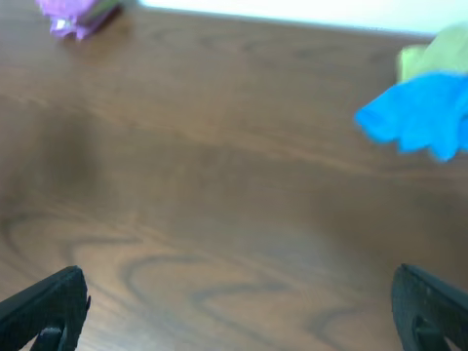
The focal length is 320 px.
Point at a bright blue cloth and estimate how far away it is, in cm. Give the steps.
Position in the image: (446, 112)
Edge pixels: (432, 73), (455, 152)
Apparent size = √((455 − 432)² + (152 − 73)²) = 82 px
Physical size ≈ 11.6 cm
Distance from the camera = focal length × physical size ÷ apparent size = 320 × 11.6 ÷ 82 = 45.3 cm
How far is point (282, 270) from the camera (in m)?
0.379
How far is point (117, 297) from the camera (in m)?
0.379
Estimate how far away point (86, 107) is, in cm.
57.1
